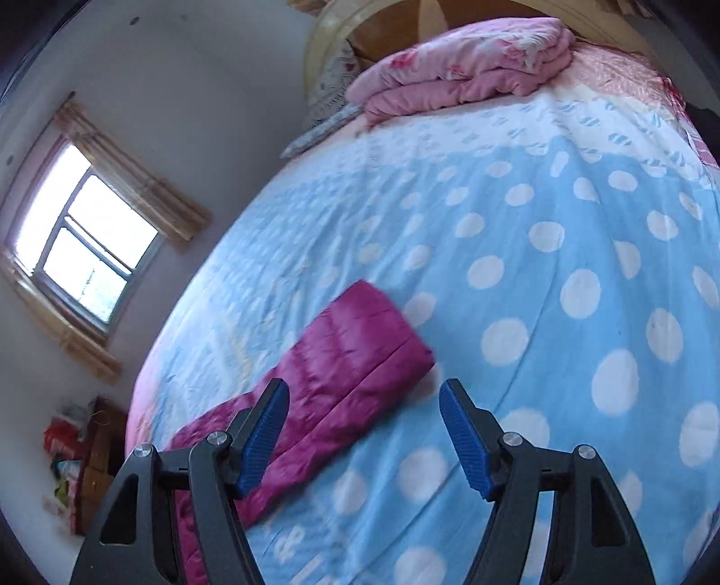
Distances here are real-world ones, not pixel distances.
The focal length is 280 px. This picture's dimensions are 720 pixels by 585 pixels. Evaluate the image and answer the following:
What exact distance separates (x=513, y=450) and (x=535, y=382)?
6.8cm

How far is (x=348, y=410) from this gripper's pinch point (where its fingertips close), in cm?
4.3

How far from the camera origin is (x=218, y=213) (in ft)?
5.828

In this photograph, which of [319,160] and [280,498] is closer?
[280,498]

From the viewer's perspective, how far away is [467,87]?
347 millimetres

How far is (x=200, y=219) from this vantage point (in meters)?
1.647

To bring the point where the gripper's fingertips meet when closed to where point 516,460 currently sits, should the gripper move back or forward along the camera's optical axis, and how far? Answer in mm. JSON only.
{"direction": "back", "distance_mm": 70}

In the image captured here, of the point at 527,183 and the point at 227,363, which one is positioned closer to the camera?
the point at 527,183

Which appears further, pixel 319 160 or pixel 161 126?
pixel 161 126

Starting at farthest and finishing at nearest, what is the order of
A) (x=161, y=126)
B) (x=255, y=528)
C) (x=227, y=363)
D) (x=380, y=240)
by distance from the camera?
(x=161, y=126)
(x=227, y=363)
(x=380, y=240)
(x=255, y=528)

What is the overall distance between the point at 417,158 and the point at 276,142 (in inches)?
79.24

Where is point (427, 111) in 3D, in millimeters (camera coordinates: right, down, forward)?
(144, -423, 465)

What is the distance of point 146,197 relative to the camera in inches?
53.50

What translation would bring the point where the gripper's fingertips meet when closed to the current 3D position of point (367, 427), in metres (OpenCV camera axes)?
(0.003, 0.040, 0.035)

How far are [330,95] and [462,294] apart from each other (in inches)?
49.24

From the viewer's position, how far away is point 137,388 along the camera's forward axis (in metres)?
1.010

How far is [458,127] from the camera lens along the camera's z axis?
334 mm

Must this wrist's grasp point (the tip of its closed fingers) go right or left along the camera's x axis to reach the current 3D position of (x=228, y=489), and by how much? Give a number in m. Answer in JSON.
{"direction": "left", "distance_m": 0.037}

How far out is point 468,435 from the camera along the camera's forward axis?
0.255 feet

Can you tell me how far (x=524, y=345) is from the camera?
0.130m

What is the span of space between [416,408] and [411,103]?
59.3 centimetres

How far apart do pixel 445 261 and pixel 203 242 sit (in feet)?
6.779

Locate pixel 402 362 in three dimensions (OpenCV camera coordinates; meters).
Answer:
(0.024, 0.032, 0.156)

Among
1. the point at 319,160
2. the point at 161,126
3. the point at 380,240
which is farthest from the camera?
the point at 161,126

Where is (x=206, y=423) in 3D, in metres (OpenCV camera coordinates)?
(-0.198, 0.149, 0.290)

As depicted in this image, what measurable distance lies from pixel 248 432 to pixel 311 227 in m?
0.455

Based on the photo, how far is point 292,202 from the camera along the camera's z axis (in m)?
0.691
